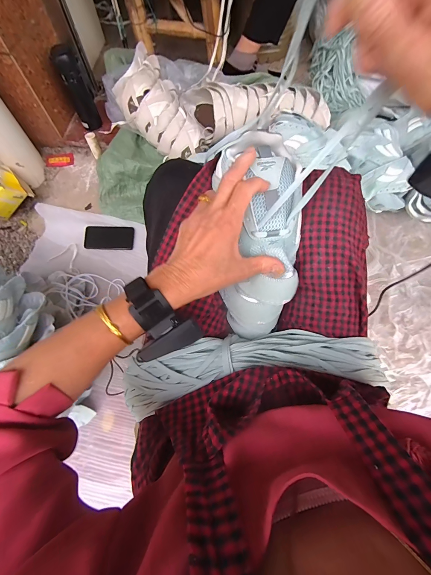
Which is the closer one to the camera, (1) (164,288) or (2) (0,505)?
(2) (0,505)

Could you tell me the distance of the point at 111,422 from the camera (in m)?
0.700

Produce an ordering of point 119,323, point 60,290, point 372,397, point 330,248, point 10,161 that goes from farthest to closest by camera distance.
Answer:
point 10,161, point 60,290, point 330,248, point 372,397, point 119,323

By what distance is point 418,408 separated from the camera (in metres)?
0.675

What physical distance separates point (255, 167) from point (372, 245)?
24.53 inches

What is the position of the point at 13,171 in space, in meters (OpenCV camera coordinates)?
(-0.627, -0.362, 0.807)

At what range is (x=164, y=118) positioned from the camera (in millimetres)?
733

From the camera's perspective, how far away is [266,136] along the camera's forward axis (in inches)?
13.19

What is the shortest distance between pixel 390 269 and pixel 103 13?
4.771 ft

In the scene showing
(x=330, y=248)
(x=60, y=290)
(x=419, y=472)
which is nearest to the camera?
(x=419, y=472)

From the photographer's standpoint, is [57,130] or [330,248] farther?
[57,130]

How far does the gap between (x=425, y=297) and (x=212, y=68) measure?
0.975 m

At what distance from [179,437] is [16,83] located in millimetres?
977

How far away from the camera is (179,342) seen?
29.6 centimetres

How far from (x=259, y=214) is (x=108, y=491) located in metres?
0.756

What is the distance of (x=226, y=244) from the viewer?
0.899 feet

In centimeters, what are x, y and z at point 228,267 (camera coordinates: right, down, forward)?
(1.4, -2.2, 28.4)

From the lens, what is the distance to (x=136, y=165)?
0.782 metres

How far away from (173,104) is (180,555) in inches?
35.91

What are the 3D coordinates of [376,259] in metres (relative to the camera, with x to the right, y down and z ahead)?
(0.479, -0.083, 0.774)

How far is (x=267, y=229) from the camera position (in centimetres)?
31.5

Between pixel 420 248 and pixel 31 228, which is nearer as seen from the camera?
pixel 420 248

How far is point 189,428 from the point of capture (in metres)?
0.263
